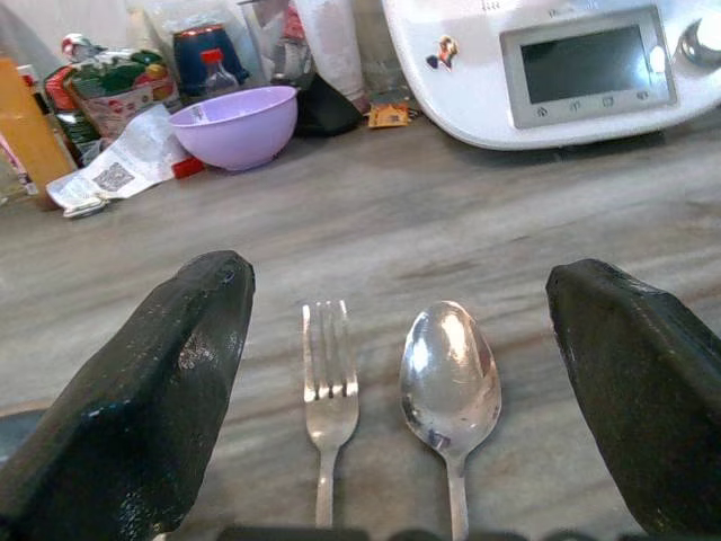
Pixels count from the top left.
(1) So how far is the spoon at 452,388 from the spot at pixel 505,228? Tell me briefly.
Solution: Straight line: 5.9 inches.
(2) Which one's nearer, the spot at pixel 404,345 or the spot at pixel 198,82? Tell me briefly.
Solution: The spot at pixel 404,345.
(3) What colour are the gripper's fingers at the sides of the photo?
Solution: The gripper's fingers are black.
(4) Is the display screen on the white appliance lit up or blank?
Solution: It appears blank.
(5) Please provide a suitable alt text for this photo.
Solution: A robot gripper's view of a fork and a spoon lying side by side on a grey streaked surface, with a bowl, assorted packages and a white appliance behind them.
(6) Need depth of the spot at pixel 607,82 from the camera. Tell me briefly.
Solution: Maybe 14.0 inches.
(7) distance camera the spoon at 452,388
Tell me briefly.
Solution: Estimated at 7.2 inches.
